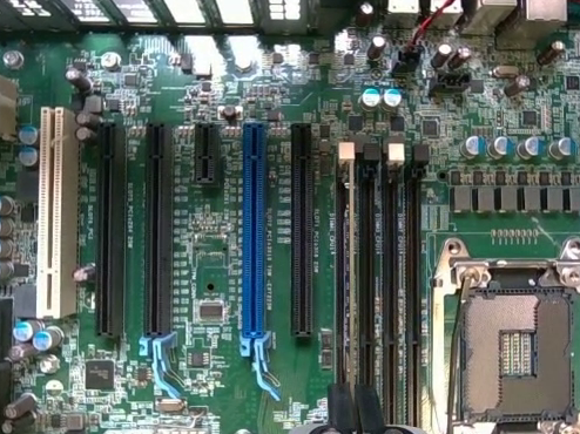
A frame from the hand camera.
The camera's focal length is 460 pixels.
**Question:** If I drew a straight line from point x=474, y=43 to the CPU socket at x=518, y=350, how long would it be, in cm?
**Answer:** Roughly 13.9 centimeters.

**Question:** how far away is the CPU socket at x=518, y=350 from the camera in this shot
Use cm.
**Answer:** About 19.7 centimeters.

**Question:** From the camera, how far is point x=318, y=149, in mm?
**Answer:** Its depth is about 206 millimeters.

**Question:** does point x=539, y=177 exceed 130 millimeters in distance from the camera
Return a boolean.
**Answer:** true

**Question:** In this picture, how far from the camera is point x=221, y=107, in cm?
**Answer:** It's about 20.8 centimeters away.

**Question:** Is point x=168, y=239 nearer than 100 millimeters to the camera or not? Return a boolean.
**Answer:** false

